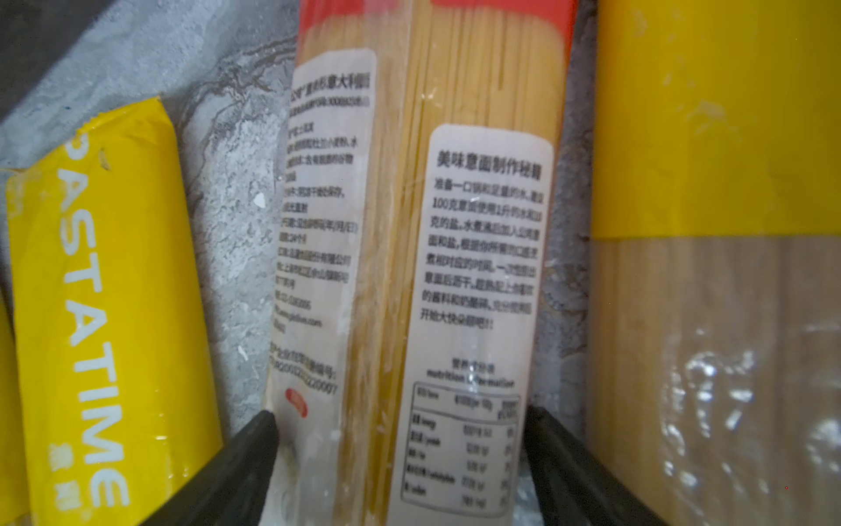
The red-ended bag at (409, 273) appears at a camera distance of 7.8 cm.
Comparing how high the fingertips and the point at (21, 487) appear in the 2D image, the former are higher.
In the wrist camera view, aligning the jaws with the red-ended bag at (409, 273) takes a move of 0.1 cm to the right and 5.0 cm up.
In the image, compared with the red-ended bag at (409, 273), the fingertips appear lower.
